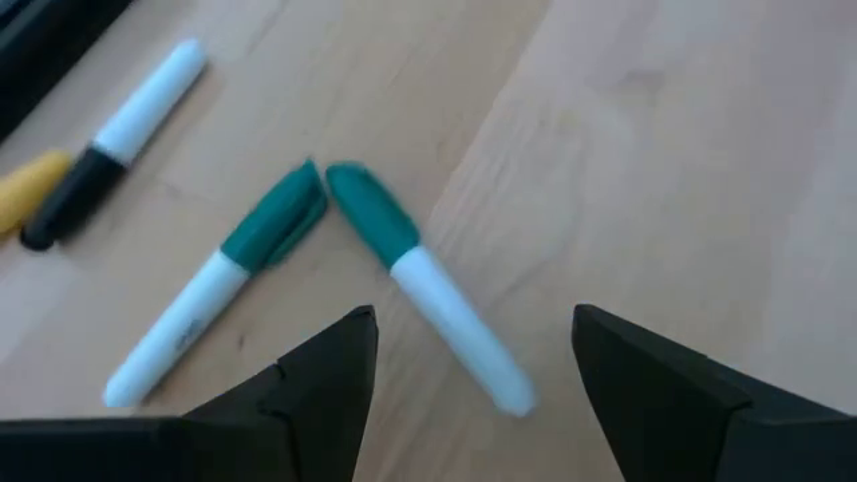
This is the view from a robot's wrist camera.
The straight-line distance between the gripper tips and the black-capped white marker is 138 mm.
The straight-line distance between the gripper tips and the teal cap at (287,213) is 66 mm.
